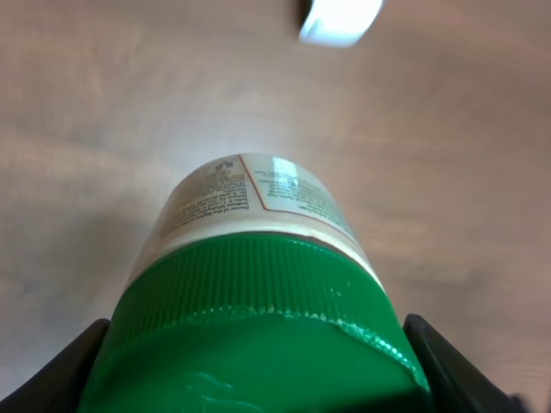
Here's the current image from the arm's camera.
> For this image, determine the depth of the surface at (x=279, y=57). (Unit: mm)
510mm.
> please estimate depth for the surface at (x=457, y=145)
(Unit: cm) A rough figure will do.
61cm.
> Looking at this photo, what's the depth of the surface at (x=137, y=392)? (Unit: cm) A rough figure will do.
6cm.
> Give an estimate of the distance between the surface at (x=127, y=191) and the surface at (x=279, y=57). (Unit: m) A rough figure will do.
0.27m.
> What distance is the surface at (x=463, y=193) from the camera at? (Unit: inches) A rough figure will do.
24in.
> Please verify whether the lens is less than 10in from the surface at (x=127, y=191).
No.
